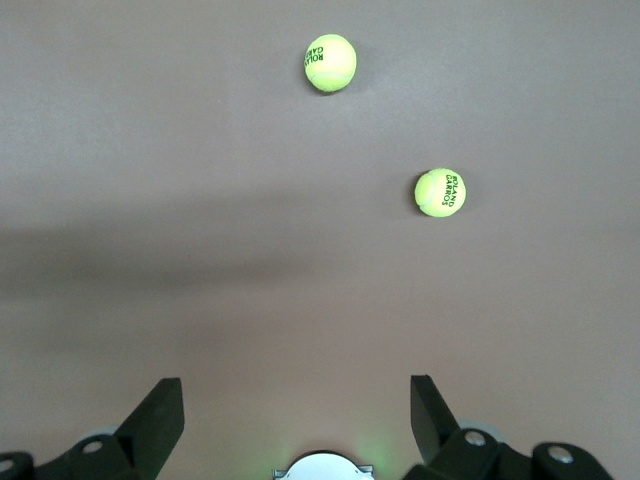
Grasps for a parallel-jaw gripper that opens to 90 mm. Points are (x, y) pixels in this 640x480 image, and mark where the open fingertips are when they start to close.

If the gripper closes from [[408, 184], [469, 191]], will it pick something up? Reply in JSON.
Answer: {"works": true}

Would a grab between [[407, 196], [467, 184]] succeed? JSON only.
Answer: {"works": true}

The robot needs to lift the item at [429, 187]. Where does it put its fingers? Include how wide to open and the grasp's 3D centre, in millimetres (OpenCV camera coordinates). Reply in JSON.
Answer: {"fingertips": [[423, 219], [453, 163]], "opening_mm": 88, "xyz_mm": [165, -71, 552]}

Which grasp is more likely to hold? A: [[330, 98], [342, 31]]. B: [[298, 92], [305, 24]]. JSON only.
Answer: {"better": "A", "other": "slips"}

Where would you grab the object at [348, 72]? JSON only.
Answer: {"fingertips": [[297, 60], [362, 69]]}

